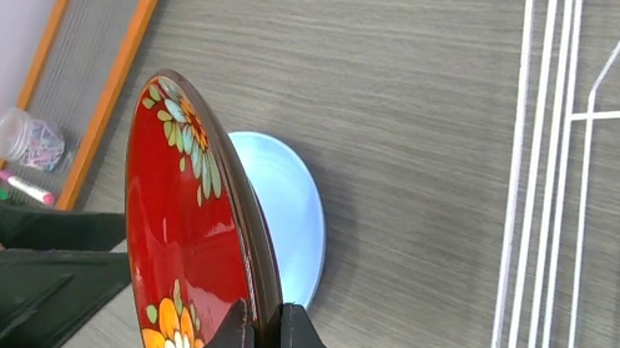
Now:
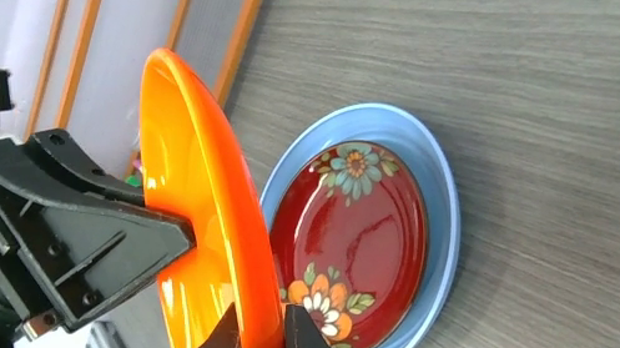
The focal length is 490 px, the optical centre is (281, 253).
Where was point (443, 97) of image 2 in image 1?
[323, 126]
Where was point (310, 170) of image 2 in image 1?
hidden
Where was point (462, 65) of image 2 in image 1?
[337, 101]
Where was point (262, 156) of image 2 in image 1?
hidden
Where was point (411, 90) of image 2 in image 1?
[295, 118]
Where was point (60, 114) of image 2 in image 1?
out of view
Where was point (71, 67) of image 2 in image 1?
out of view
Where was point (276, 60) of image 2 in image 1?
hidden
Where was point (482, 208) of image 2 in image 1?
[358, 215]
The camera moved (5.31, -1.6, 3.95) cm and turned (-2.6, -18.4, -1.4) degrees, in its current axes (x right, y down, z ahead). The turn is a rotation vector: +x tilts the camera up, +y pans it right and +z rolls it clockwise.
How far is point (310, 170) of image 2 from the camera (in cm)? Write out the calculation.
Same point in image 1: hidden, so can't triangulate
Estimated depth ≈ 39.1 cm
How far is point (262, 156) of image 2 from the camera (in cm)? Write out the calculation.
Same point in image 1: hidden, so can't triangulate
Estimated depth ≈ 48.1 cm
